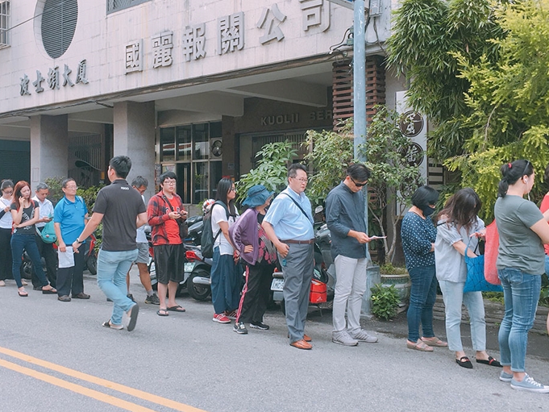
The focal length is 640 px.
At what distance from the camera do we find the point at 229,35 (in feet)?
38.6

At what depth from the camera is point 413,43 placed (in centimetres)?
792

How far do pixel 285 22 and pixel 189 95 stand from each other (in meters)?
5.07

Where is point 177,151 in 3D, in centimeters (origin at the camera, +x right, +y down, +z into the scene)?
(-300, -167, 1980)

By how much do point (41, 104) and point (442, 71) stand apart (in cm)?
1144

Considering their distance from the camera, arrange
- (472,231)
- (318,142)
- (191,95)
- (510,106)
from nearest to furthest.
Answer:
1. (472,231)
2. (510,106)
3. (318,142)
4. (191,95)

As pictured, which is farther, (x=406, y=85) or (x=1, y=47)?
(x=1, y=47)

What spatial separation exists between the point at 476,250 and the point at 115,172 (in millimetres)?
3907

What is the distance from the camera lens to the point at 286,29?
430 inches

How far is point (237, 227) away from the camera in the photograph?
24.2ft

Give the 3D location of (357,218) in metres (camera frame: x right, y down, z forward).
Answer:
(0.86, 0.12, 6.74)

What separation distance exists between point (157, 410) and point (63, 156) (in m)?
14.4

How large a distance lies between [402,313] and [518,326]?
3258 millimetres

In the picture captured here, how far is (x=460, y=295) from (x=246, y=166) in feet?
39.4

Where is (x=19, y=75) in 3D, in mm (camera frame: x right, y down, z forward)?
(-6784, -3477, 16763)

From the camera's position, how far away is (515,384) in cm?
530

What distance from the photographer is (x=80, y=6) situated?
593 inches

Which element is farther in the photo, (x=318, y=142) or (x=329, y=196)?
(x=318, y=142)

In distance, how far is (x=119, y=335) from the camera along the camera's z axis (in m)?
7.03

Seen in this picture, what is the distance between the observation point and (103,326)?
7.48m

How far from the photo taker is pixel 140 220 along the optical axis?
24.2 feet

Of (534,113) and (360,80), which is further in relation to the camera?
(360,80)

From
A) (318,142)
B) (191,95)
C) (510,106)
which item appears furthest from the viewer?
(191,95)
